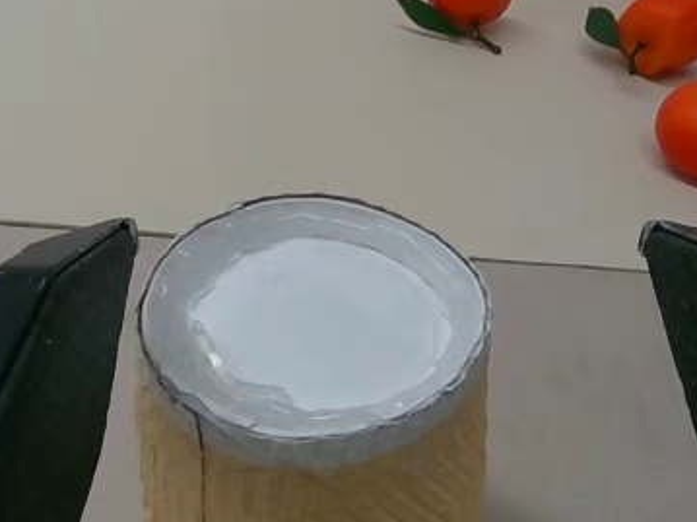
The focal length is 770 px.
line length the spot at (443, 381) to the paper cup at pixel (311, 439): 1.9 centimetres
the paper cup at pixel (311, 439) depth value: 9.4 centimetres
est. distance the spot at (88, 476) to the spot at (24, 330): 2.8 centimetres
